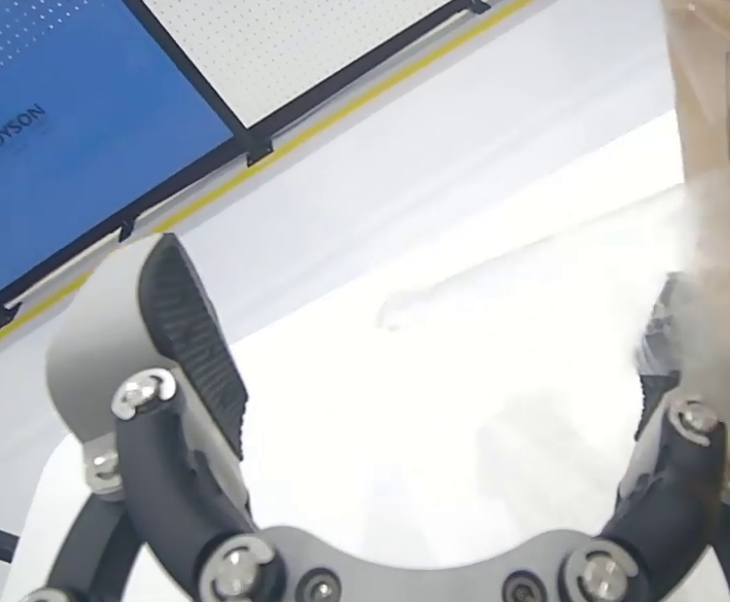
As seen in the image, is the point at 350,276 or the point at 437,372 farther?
the point at 350,276

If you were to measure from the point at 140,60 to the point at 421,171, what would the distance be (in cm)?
121.3

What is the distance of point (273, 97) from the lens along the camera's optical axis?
2.08 metres

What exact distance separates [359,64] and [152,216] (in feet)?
3.92

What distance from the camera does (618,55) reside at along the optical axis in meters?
1.37

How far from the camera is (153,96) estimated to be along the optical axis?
6.433 ft

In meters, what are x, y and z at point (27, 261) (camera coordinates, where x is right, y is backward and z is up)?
(-1.511, -2.304, 0.177)

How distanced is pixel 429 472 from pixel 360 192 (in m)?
1.45

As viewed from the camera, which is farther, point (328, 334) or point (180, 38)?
point (180, 38)

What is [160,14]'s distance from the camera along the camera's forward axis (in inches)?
70.49

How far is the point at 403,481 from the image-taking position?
0.793 ft

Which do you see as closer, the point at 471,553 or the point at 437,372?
the point at 471,553

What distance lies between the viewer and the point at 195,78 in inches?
76.84

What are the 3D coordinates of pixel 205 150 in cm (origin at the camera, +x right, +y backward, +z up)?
(-69.3, -214.9, 65.4)

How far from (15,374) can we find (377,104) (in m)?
1.74

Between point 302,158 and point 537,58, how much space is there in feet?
3.19

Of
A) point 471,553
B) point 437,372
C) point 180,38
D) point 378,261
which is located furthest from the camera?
point 180,38

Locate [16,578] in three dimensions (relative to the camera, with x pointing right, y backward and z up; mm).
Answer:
(-225, -345, -179)

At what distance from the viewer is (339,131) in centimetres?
196.7

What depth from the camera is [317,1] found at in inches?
73.25

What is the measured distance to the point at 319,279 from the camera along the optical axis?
1455mm

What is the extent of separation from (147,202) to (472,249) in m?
2.23

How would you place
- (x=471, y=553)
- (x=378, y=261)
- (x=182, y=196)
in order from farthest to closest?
(x=182, y=196) → (x=378, y=261) → (x=471, y=553)
